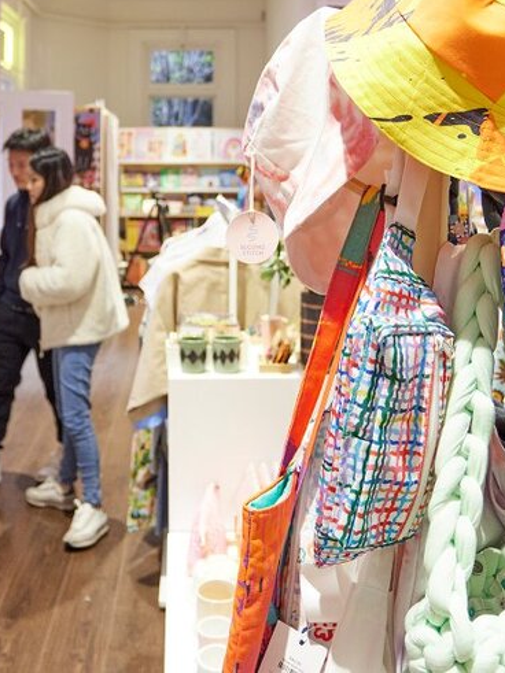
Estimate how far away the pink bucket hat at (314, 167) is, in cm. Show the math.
Edge pixels: (327, 6), (321, 293)
Real span ≈ 36.9 cm
Apparent span = √((327 - 321)² + (293 - 6)²) = 287 px
Focal length ≈ 840 px
Distance = focal length · real span / apparent span = 840 · 36.9 / 287 = 108.0 cm
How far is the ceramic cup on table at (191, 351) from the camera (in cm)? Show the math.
Edge pixels: (192, 335), (192, 373)
Real span ≈ 10.0 cm
Apparent span = 373 - 335 = 38 px
Distance = focal length · real span / apparent span = 840 · 10.0 / 38 = 221.1 cm
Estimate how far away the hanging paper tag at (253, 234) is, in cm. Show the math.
Edge pixels: (252, 209), (252, 264)
Real span ≈ 10.5 cm
Apparent span = 264 - 209 = 55 px
Distance = focal length · real span / apparent span = 840 · 10.5 / 55 = 160.4 cm
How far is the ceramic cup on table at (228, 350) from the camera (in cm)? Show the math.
Edge pixels: (226, 332), (226, 372)
Real span ≈ 10.6 cm
Apparent span = 372 - 332 = 40 px
Distance = focal length · real span / apparent span = 840 · 10.6 / 40 = 222.6 cm
